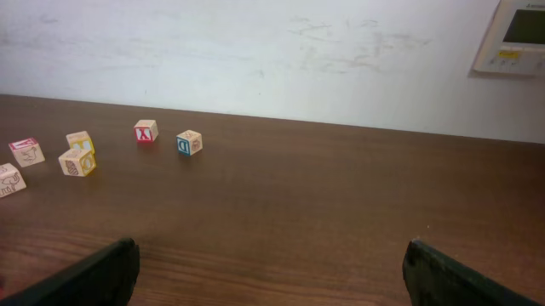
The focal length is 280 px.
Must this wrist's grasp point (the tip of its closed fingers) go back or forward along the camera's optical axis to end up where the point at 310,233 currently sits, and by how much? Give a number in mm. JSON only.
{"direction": "forward", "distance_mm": 236}

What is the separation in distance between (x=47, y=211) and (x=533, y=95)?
2.784ft

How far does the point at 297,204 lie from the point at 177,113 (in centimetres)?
38.3

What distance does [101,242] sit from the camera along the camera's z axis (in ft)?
0.988

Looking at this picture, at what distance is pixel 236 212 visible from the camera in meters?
0.354

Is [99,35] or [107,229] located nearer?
[107,229]

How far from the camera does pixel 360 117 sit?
0.612 m

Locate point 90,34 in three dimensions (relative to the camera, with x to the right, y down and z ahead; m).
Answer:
(-0.380, -0.250, 0.580)

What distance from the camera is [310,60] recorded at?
1.846 feet

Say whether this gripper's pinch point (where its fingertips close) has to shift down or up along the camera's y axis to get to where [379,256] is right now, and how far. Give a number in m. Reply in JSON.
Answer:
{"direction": "down", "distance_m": 0.081}

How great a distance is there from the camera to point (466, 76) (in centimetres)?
54.3

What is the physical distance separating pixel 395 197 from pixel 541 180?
282 mm

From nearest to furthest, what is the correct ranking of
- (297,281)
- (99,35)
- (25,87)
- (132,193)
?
(297,281), (132,193), (99,35), (25,87)

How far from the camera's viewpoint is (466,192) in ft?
1.380

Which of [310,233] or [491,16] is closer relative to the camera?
[310,233]

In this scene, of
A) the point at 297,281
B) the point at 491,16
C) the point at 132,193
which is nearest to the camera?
the point at 297,281

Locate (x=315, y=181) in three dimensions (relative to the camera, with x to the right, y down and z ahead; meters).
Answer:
(0.070, 0.045, 0.424)

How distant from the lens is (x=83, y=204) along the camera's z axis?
0.351m

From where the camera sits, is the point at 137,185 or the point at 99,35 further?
the point at 99,35

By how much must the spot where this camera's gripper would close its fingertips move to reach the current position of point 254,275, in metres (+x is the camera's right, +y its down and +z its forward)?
(-0.016, 0.090, 0.182)

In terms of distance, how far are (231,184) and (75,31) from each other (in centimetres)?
50.0

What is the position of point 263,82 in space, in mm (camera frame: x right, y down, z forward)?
(-14, -151, 595)

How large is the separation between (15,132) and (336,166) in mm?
587

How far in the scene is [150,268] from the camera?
0.910 feet

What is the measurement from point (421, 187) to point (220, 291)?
33.4cm

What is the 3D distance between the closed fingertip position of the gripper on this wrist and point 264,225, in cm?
24.9

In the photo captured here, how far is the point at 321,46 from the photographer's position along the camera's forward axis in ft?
1.793
